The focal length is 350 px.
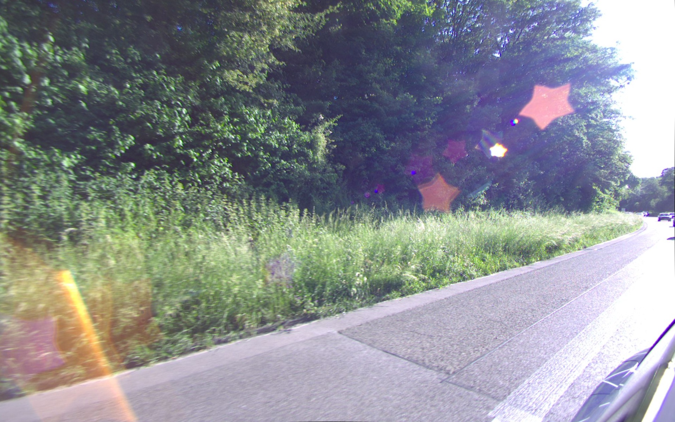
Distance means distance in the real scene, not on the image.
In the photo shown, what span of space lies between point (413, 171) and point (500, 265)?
4.83 metres

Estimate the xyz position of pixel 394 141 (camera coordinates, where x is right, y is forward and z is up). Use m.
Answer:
(2.52, 14.19, 2.57)

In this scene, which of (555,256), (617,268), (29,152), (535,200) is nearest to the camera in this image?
(29,152)

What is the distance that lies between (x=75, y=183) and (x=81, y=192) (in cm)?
18

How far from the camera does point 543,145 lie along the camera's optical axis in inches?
956

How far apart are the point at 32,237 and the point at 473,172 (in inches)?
650

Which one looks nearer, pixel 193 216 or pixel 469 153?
pixel 193 216

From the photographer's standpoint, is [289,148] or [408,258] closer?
[408,258]

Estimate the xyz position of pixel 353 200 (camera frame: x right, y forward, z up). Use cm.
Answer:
(67, 1168, 19)

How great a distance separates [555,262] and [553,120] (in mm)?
15985

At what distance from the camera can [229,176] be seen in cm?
863

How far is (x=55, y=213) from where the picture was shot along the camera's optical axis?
559 centimetres

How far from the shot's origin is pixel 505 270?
9.08 meters

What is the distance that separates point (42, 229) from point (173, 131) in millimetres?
3141

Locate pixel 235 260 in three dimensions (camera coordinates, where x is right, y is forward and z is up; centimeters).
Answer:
(-166, 592, -87)

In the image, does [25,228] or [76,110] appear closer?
[25,228]

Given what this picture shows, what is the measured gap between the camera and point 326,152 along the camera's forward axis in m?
11.4

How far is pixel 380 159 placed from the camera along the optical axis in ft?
42.8

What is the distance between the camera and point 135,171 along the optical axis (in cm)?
745

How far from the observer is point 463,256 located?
8.45 meters

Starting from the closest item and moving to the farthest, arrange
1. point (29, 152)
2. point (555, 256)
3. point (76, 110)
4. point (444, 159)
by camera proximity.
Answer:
point (29, 152)
point (76, 110)
point (555, 256)
point (444, 159)

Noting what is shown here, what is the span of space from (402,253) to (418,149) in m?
8.91

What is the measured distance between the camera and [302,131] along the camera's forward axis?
10320 millimetres
